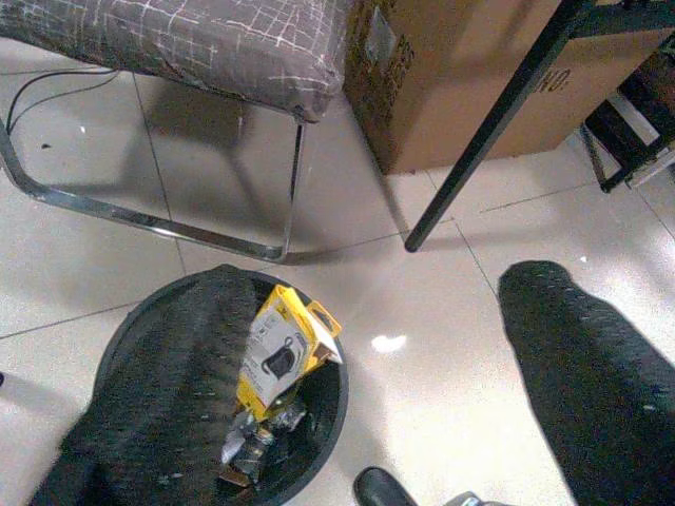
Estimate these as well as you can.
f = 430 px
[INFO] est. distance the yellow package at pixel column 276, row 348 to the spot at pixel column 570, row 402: 434 mm
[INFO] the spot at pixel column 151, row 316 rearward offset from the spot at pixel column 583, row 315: 373 mm
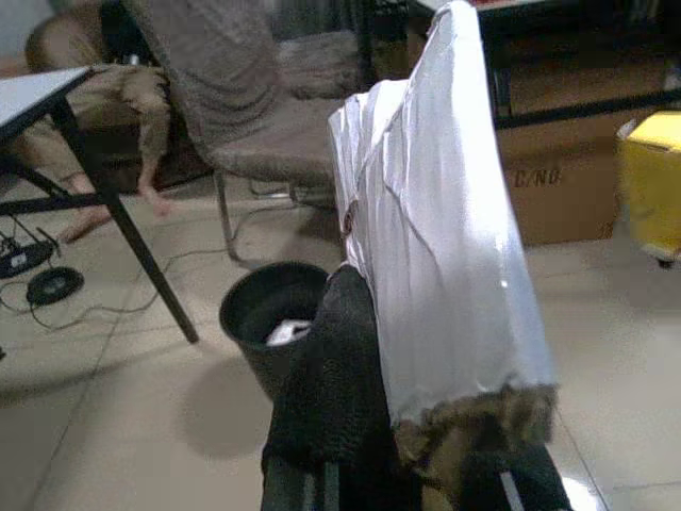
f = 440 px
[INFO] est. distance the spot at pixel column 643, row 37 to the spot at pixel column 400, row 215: 1106 mm
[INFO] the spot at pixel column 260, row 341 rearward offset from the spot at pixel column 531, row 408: 967 mm
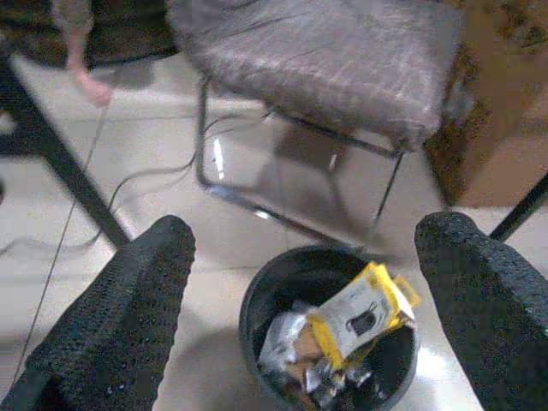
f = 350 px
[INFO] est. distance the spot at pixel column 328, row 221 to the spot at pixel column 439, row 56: 431 mm
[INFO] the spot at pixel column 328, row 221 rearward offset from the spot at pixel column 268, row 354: 258 mm
